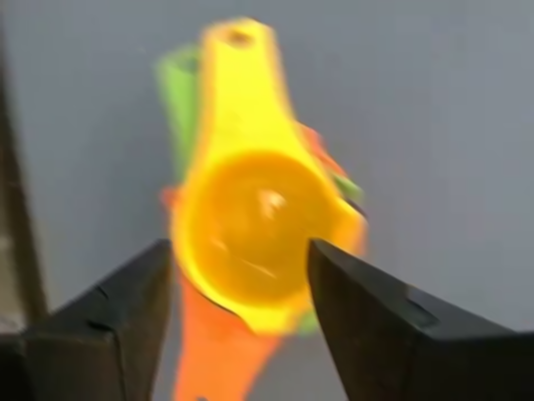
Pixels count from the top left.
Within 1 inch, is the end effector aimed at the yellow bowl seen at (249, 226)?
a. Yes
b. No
a

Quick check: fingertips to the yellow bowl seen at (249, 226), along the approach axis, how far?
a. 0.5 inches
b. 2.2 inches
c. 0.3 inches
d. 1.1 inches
b

